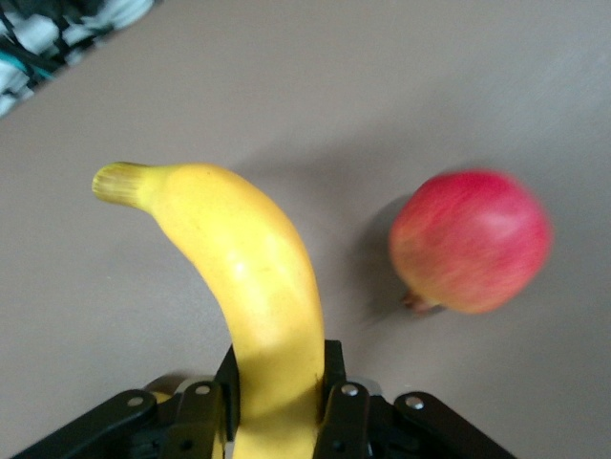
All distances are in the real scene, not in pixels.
- Distance, the spot at pixel (287, 224) to the spot at pixel (578, 396)? Reply in plain English.
- The distance of the spot at pixel (287, 224) from the spot at pixel (578, 396) is about 9.0 inches.
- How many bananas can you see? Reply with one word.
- One
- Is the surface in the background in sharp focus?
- No, it's rather blurry.
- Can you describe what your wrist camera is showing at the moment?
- My black gripper is in view at the bottom, with a yellow banana between its jaws. A round, reddish-pink fruit rests on the plain greyish surface to the right. In the top left corner there is a blurry patch with dark, white and teal areas.
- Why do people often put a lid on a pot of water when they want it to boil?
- A lid keeps the heat in, so the water boils sooner.
- From the camera, how far is the banana near (249, 259)? Reply in plain English.
- The camera sees the banana near (249, 259) at a depth of 4.8 inches.
- Compare the spot at pixel (189, 251) with the spot at pixel (412, 110): which one is closer to the camera? Reply in plain English.
- When the spot at pixel (189, 251) and the spot at pixel (412, 110) are compared by distance to the camera, the closer is the spot at pixel (189, 251).
